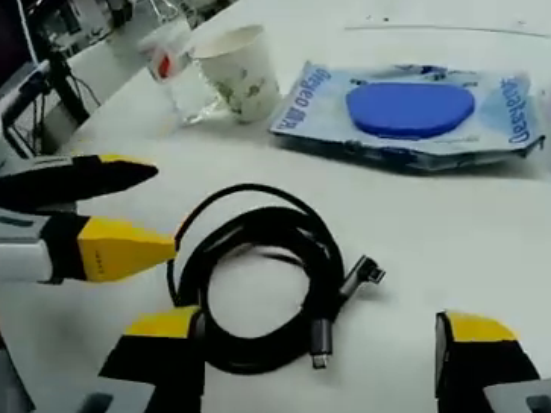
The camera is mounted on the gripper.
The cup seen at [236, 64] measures 2 in across.
